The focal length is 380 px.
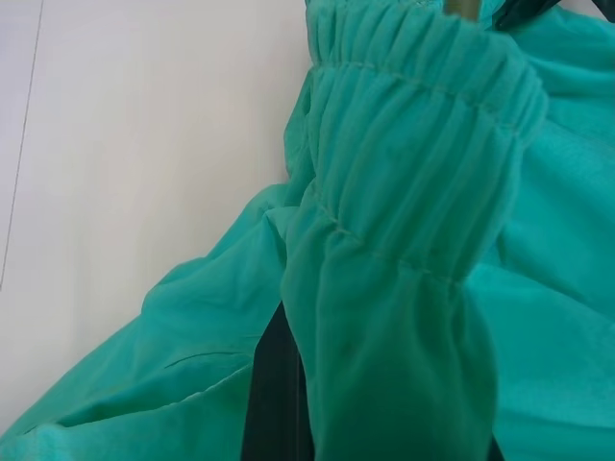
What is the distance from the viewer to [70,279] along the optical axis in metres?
0.205

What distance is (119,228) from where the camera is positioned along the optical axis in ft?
0.694

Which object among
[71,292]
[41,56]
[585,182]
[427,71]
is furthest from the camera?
[41,56]

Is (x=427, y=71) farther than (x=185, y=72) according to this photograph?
No

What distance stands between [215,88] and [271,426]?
22.1cm

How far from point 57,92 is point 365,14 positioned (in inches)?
11.11

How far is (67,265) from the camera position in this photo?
20.8cm

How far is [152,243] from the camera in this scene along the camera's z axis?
20.6 cm

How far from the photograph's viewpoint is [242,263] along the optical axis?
125mm

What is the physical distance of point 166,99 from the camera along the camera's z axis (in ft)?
0.790

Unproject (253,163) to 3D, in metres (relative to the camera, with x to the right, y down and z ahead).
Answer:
(-0.031, -0.039, 0.214)

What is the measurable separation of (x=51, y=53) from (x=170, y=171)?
0.565 feet

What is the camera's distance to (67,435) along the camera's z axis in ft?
0.354

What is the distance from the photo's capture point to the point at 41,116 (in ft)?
0.849

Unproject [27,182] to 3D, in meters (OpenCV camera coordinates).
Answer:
(-0.176, -0.031, 0.234)

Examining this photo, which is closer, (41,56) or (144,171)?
(144,171)

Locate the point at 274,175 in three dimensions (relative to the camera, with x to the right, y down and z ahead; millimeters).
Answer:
(-19, -31, 210)

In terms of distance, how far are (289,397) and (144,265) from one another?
164mm

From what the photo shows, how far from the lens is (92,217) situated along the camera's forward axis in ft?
0.709

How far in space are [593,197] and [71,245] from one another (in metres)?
0.242

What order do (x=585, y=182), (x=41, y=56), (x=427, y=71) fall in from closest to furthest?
(x=427, y=71) < (x=585, y=182) < (x=41, y=56)

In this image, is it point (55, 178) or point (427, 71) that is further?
point (55, 178)
